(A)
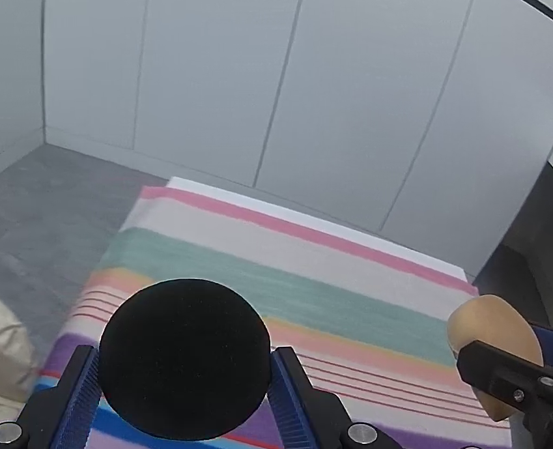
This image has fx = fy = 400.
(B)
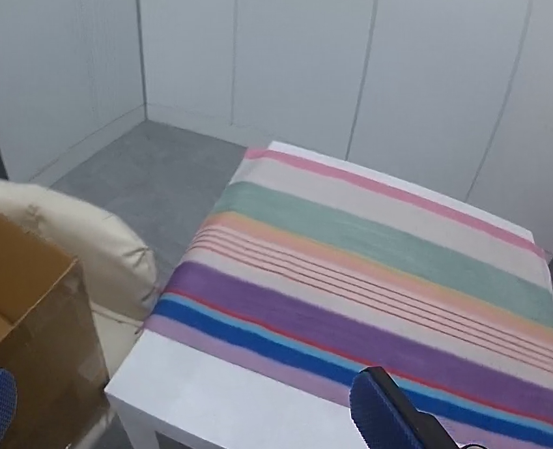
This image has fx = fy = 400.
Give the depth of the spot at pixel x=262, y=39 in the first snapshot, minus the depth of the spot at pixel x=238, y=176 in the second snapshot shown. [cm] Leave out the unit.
45.4

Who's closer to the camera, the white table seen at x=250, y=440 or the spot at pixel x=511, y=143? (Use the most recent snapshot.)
white table seen at x=250, y=440

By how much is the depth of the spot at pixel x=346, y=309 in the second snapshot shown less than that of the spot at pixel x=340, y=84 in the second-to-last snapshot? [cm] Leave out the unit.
68.0

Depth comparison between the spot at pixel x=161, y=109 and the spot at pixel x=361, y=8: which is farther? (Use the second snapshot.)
spot at pixel x=161, y=109

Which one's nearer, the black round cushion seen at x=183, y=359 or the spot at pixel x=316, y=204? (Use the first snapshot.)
black round cushion seen at x=183, y=359

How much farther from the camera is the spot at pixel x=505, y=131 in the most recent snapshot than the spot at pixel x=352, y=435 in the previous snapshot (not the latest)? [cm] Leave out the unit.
106.9

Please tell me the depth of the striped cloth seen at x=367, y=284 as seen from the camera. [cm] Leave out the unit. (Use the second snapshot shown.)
51.1

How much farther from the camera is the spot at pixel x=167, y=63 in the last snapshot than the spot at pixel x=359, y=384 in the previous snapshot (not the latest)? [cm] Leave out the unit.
107.2

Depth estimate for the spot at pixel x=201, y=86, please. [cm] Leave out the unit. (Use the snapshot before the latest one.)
123.5

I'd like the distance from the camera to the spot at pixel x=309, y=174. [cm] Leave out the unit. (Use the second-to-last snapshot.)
134.1

